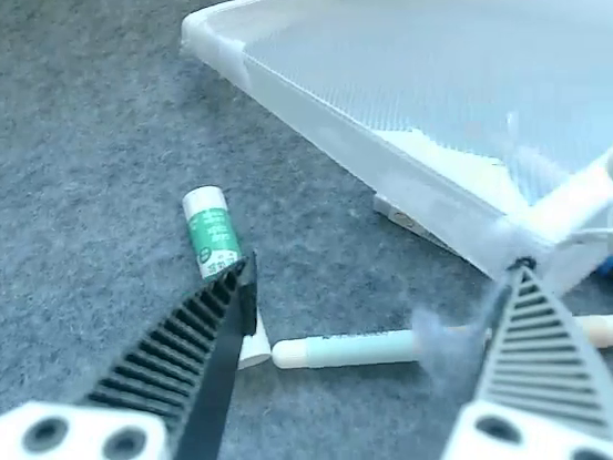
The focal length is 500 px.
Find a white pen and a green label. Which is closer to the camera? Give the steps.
White pen: pixel (392, 346), depth ≈ 19.5 cm
Green label: pixel (215, 243), depth ≈ 21.9 cm
Depths: 19.5 < 21.9
Answer: white pen
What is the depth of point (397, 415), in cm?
19.4
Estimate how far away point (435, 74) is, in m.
0.228
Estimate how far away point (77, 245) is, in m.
0.251
